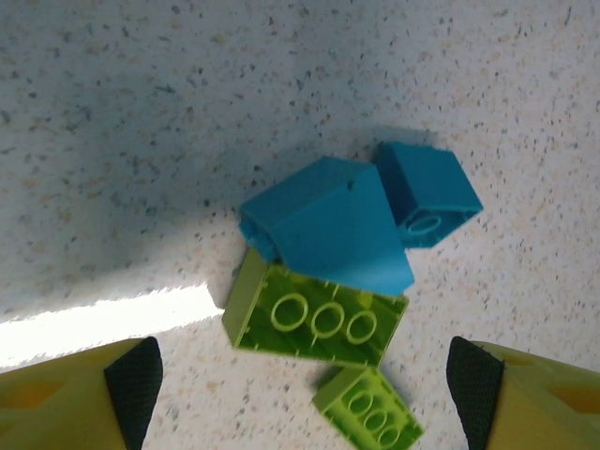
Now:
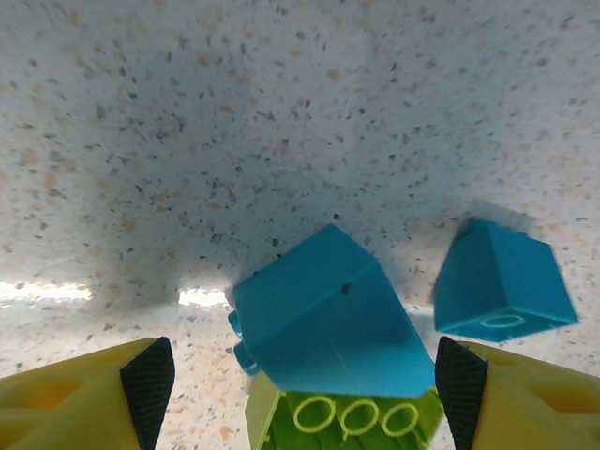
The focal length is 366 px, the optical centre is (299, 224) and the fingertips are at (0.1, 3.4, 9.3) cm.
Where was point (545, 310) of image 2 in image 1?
[452, 204]
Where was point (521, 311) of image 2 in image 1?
[432, 209]
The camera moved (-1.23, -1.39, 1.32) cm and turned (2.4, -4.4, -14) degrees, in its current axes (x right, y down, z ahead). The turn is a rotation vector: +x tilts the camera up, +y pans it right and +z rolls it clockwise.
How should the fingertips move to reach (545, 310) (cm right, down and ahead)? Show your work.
Same point in image 1: (452, 204)
Lens distortion: small
With the camera's turn undone = (452, 204) rotated by (-2.4, 4.4, 14) degrees = (484, 261)
Disparity in x = 484 - 545 = -61 px
Pixels from centre = 484 - 299 = 185 px
Depth = (focal length * move right - pixels from centre * move ahead) / disparity = (366 * (-1.23) - 185 * 1.32) / (-61) = (-450.18 - 244.2) / (-61) = -694.38 / (-61) = 11.4 cm
Right of the camera = (x - centre x) * depth / focal length = (545 - 299) * 11.4 / 366 = 7.7 cm
Down from the camera = (y - centre y) * depth / focal length = (310 - 224) * 11.4 / 366 = 2.7 cm
From the fingertips = (right, down, depth) - fingertips = (7.7, 2.7, 11.4) - (0.1, 3.4, 9.3) = (7.6, -0.7, 2.1) cm
If I closed now, would that point be between the fingertips? no
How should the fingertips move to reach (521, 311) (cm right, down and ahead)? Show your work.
Same point in image 1: (432, 209)
Lens distortion: small
With the camera's turn undone = (432, 209) rotated by (-2.4, 4.4, 14) degrees = (462, 261)
Disparity in x = 462 - 521 = -59 px
Pixels from centre = 462 - 299 = 163 px
Depth = (focal length * move right - pixels from centre * move ahead) / disparity = (366 * (-1.23) - 163 * 1.32) / (-59) = (-450.18 - 215.16) / (-59) = -665.34 / (-59) = 11.3 cm
Right of the camera = (x - centre x) * depth / focal length = (521 - 299) * 11.3 / 366 = 6.9 cm
Down from the camera = (y - centre y) * depth / focal length = (311 - 224) * 11.3 / 366 = 2.7 cm
From the fingertips = (right, down, depth) - fingertips = (6.9, 2.7, 11.3) - (0.1, 3.4, 9.3) = (6.8, -0.7, 2.0) cm
If I closed now, would that point be between the fingertips? no
